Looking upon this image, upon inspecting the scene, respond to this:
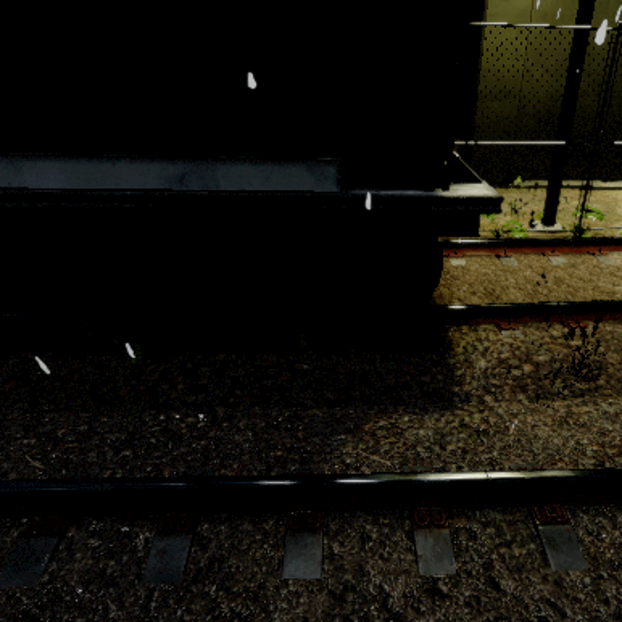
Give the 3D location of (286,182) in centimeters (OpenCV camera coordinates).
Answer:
(-17, -104, 421)

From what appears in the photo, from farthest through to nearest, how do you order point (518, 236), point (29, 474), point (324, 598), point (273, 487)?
point (518, 236), point (29, 474), point (273, 487), point (324, 598)

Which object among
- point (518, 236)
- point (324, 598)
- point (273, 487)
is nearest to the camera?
point (324, 598)

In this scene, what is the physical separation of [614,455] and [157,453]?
10.3 feet

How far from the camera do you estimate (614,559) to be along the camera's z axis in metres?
2.67

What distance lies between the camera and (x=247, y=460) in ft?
11.6

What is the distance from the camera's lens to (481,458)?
342cm

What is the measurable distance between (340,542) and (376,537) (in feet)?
0.66

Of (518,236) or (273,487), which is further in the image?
(518,236)

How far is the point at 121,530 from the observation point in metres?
3.08

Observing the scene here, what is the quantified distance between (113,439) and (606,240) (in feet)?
21.9

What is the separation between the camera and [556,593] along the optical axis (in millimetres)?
2534

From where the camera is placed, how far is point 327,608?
8.45 ft

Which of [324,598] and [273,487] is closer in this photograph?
[324,598]

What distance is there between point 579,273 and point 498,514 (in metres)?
4.46

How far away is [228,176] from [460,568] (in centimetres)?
325

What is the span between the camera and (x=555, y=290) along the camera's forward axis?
5.87 m

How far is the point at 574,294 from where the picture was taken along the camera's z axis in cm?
578

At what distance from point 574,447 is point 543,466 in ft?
1.23

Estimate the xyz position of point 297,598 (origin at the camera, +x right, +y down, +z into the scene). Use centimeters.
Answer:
(-5, 144, 263)

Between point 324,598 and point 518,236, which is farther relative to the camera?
point 518,236

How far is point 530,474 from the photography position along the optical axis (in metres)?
2.97

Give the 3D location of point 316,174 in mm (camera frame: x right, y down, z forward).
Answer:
(72, -1111, 4213)
